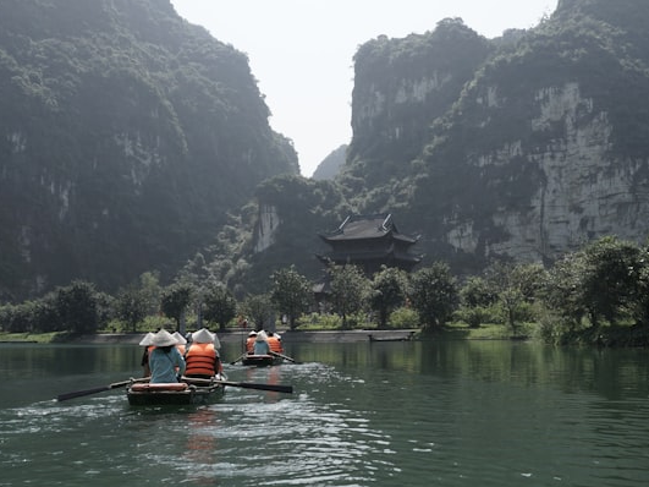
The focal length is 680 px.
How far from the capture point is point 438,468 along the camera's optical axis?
393 inches

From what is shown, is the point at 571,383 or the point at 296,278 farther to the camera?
the point at 296,278

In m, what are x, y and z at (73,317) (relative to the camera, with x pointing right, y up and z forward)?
(-27.55, -8.23, 79.02)

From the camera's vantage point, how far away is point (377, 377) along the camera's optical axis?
2568 centimetres

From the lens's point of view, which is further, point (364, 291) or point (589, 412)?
point (364, 291)

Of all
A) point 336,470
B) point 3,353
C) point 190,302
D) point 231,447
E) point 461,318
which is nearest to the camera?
point 336,470

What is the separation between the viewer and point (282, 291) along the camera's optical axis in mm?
71701

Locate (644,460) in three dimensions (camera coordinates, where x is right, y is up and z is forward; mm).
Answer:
(4742, -3222, 9770)

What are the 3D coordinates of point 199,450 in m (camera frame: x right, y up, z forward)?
(-2.16, -3.65, 12.37)

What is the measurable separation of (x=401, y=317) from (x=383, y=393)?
4824 cm

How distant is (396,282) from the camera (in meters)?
68.4

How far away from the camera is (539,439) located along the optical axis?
11811 millimetres

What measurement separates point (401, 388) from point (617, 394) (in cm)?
656

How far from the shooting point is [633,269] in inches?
1594

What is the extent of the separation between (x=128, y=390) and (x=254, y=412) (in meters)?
3.26

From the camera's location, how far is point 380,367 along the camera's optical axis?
1209 inches

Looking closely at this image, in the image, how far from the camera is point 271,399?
2008 cm

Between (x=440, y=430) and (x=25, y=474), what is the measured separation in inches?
283

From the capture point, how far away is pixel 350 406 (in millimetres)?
17546

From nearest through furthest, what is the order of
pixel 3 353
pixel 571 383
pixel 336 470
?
pixel 336 470 < pixel 571 383 < pixel 3 353

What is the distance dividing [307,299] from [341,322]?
14.8ft

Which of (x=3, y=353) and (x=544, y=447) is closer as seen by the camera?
(x=544, y=447)

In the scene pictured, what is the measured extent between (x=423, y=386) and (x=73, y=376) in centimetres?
1569
